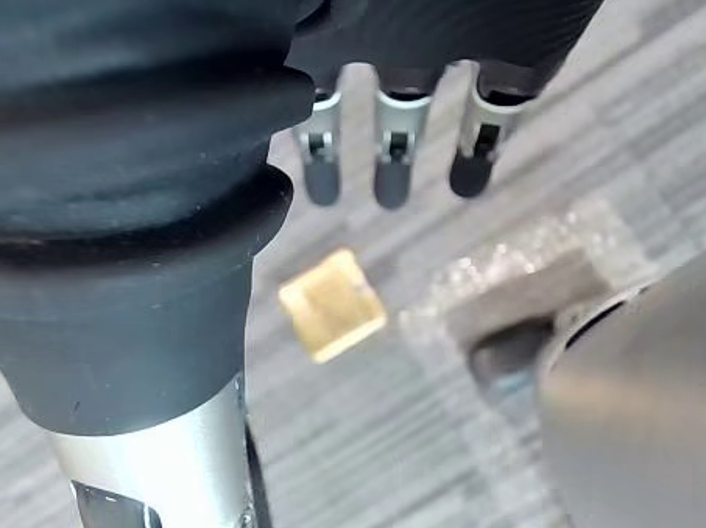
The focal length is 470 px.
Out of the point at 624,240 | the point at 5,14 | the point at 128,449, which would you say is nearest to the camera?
the point at 5,14

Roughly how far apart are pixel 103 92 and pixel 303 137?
123mm

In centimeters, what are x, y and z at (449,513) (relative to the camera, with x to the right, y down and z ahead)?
(12.0, 30.9, 57.9)

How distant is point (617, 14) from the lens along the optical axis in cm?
57.9

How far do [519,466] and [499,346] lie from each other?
147 millimetres

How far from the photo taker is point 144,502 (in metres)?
0.071

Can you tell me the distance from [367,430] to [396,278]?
202mm

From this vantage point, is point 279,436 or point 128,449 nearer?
point 128,449

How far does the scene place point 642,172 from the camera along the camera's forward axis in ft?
1.827

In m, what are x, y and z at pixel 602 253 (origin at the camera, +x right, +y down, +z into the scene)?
(0.306, -0.013, 0.560)

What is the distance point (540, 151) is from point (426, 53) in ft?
1.921

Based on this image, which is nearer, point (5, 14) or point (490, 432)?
point (5, 14)

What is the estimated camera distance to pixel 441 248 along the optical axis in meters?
0.611

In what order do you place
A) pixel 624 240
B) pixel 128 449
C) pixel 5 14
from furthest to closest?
pixel 624 240 → pixel 128 449 → pixel 5 14

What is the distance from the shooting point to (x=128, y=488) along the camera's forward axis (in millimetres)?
70

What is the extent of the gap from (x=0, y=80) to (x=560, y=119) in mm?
645

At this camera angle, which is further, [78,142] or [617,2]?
[617,2]

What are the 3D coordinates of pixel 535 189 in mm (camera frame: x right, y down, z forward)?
(234, -96, 588)

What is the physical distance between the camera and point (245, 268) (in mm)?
63

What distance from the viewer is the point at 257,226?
5.8 centimetres

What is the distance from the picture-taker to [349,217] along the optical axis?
25.47 inches

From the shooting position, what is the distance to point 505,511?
0.564 metres
